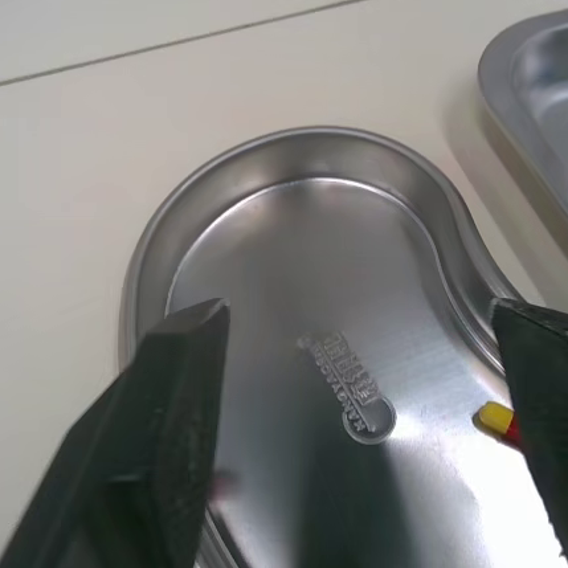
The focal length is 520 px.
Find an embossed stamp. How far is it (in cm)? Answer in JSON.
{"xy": [347, 387], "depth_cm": 15.3}
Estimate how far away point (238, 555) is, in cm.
12.9
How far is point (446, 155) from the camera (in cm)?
20.1
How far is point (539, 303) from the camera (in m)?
0.169
